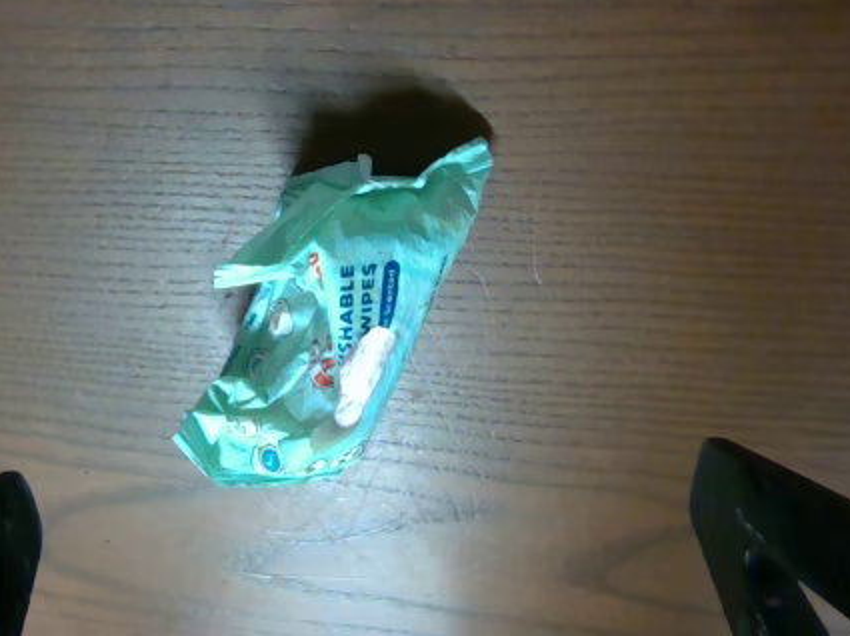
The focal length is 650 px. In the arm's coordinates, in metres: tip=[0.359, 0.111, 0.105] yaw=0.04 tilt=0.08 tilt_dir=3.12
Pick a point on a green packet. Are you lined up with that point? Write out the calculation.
Green packet: pixel (353, 255)
Where the gripper would land: (368, 298)
Gap right in the picture ≈ -0.004 m
Gap up in the picture ≈ 0.011 m
Picture right, in the arm's axes = (cos(yaw), sin(yaw)) = (cos(0.04), sin(0.04)) = (0.999, 0.040)
Picture up, in the arm's axes = (-sin(yaw), cos(yaw)) = (-0.040, 0.999)
Move = gap right · picture right + gap up · picture up = -0.004 · (0.999, 0.040) + 0.011 · (-0.040, 0.999) = (-0.004, 0.011) m
Target = tip + move = (0.359, 0.111) + (-0.004, 0.011) = (0.355, 0.122) m
Length of the move = √((-0.004)² + 0.011²) = 0.012 m
Lined up (within 0.02 m)? 0.012 < 0.02, so yes
